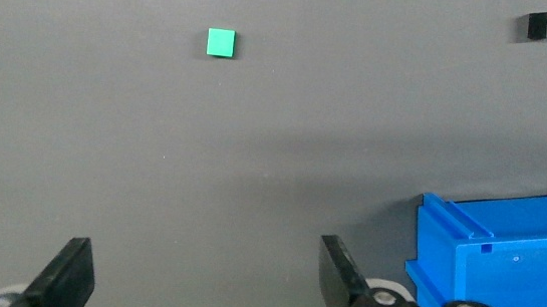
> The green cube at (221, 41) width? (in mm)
36 millimetres
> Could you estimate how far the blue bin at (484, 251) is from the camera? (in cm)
46.1 centimetres
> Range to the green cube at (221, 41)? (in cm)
53.3 centimetres
